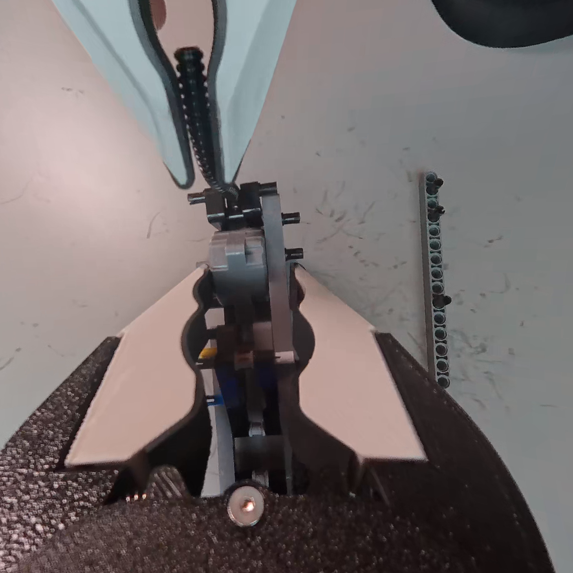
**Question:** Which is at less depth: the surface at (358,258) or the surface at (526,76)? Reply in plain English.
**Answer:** The surface at (358,258).

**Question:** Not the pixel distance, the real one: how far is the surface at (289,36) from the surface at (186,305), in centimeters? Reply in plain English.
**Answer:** roughly 21.4 centimetres

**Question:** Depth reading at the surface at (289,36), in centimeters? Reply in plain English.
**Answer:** Close to 22.3 centimetres.

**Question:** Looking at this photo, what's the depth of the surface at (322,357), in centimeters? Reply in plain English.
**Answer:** That's 8.7 centimetres.

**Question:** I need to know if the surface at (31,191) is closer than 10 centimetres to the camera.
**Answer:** no

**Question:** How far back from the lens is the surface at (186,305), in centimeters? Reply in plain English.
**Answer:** 10.3 centimetres from the camera.

